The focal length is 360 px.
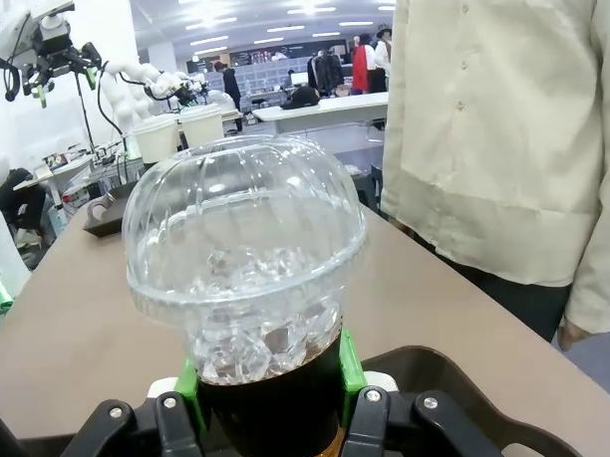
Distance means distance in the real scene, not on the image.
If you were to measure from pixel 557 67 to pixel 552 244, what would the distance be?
0.221 m

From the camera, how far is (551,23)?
29.5 centimetres

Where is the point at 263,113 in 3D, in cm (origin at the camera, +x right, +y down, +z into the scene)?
(-25.1, -70.0, 210.4)

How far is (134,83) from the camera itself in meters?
2.229

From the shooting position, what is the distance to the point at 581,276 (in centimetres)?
36.9

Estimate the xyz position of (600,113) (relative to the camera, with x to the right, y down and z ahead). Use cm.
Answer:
(34.9, -14.1, 30.9)

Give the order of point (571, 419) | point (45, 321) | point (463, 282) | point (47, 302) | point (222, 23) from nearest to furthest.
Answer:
point (571, 419)
point (463, 282)
point (45, 321)
point (47, 302)
point (222, 23)

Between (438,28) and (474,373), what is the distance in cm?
44.8

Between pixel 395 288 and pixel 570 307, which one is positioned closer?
pixel 395 288

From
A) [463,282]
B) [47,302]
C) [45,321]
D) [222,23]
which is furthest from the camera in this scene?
[222,23]

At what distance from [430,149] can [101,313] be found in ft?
1.673

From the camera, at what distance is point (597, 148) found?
0.323 metres

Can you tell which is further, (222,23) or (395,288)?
(222,23)

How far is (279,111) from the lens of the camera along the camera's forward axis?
2.065 meters

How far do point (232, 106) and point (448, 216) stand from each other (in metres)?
2.205

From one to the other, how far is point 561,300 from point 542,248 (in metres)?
0.099

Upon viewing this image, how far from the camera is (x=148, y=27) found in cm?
485.5

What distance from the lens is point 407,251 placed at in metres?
0.420

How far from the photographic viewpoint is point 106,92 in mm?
2067

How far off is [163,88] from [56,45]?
6.657 feet

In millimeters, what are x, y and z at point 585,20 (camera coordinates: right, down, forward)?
(321, -245, 272)

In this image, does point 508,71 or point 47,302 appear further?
point 47,302

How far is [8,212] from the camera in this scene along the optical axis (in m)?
2.425
